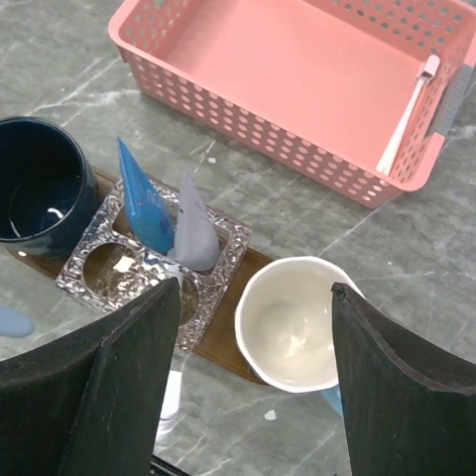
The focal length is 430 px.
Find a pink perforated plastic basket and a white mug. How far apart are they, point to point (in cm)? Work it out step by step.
Pink perforated plastic basket: at (289, 71), depth ≈ 46.0 cm
White mug: at (284, 311), depth ≈ 26.8 cm
Offset across the image ≈ 22.3 cm
Depth offset = 46.0 - 26.8 = 19.2 cm
Straight-line distance = sqrt(offset across the image^2 + depth offset^2) = sqrt(22.3^2 + 19.2^2) = 29.4 cm
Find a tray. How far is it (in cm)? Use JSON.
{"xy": [216, 347], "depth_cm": 35.7}
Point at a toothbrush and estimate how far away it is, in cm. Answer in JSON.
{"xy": [432, 63], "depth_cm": 45.9}
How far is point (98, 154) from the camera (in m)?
0.414
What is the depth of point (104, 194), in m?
0.375
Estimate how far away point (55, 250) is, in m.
0.321
